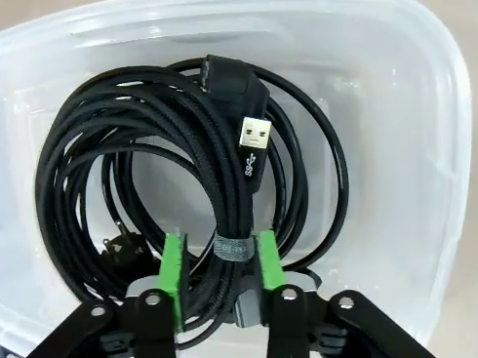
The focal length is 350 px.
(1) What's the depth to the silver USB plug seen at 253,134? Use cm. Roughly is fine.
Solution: From where the picture was taken, the silver USB plug seen at 253,134 is about 17 centimeters away.
